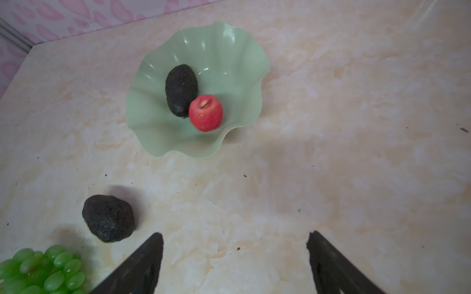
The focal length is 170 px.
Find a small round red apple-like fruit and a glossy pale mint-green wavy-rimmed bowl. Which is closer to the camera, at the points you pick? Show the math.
Small round red apple-like fruit: at (205, 112), depth ≈ 23.7 cm
Glossy pale mint-green wavy-rimmed bowl: at (219, 50), depth ≈ 29.0 cm
Compare the depths: 23.7 < 29.0
Closer: small round red apple-like fruit
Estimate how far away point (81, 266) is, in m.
0.252
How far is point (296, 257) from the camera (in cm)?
19.9
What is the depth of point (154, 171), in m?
0.282
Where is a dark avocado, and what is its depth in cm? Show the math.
Position in the image: (180, 82)
Opposite edges: (181, 64), (181, 116)
Apparent size = 116 - 64 = 52 px
True size ≈ 8.5 cm
Depth = focal length * true size / apparent size = 170 * 8.5 / 52 = 27.8 cm
